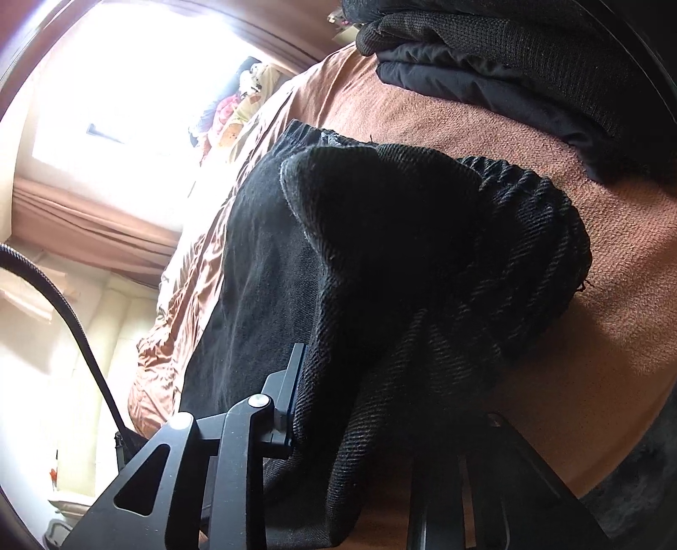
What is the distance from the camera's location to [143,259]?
1289mm

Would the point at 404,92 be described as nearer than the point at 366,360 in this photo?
No

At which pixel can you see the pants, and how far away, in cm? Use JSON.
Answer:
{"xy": [381, 254], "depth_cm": 7.9}

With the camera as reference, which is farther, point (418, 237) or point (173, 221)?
point (173, 221)

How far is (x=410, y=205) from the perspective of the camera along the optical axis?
3.13 inches

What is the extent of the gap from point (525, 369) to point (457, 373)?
0.049m

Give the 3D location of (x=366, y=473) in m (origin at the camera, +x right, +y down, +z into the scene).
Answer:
(0.009, 0.058, 0.068)

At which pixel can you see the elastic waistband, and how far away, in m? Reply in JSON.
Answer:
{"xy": [546, 220], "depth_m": 0.066}

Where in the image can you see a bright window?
(140, 97)

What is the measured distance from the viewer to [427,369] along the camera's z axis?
7.5cm

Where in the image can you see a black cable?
[81, 330]

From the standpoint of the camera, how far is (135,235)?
1.196 meters

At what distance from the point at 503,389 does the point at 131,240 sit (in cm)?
172.8

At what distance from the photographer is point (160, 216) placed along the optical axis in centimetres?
131.6

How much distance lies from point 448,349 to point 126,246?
1735mm

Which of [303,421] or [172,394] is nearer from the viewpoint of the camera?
[303,421]

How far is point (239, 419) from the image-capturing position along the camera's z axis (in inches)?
2.81

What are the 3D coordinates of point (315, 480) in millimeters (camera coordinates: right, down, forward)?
(-8, 76, 83)

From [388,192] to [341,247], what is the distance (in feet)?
0.076

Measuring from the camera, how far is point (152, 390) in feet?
2.224

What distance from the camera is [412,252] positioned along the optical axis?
81 millimetres
